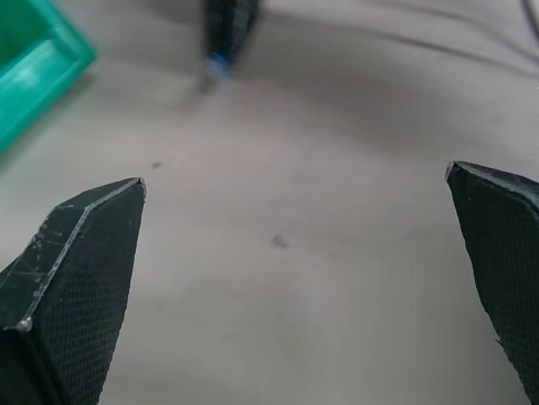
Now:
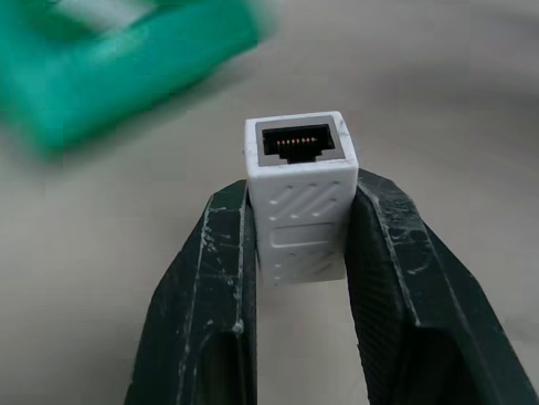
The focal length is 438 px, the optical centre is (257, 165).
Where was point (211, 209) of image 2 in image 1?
on the gripper
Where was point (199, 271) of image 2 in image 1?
on the gripper
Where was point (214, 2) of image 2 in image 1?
[47, 38]
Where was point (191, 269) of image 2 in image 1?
on the gripper
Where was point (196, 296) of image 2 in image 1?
on the gripper
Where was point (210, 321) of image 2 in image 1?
on the gripper
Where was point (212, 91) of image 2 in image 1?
[65, 102]
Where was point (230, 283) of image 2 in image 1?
on the gripper
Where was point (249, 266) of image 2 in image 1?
on the gripper
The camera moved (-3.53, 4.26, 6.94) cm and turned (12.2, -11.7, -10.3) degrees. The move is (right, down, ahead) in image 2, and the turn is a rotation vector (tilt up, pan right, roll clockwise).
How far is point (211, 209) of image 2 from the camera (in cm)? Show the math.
Match in image 1: it moves with the camera, so can't triangulate
Depth by eye ≈ 7.8 cm
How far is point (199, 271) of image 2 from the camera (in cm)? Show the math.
Match in image 1: it moves with the camera, so can't triangulate
Depth by eye ≈ 6.4 cm
